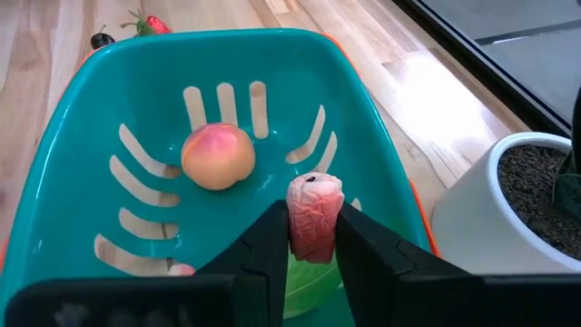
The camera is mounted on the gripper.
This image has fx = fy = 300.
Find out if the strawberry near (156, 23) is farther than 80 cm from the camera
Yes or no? No
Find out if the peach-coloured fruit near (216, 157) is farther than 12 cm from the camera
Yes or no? Yes
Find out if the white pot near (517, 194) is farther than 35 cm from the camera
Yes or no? No
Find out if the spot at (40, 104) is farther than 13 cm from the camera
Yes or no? Yes
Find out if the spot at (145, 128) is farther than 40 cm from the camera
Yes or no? No
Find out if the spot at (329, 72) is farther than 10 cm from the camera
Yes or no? Yes
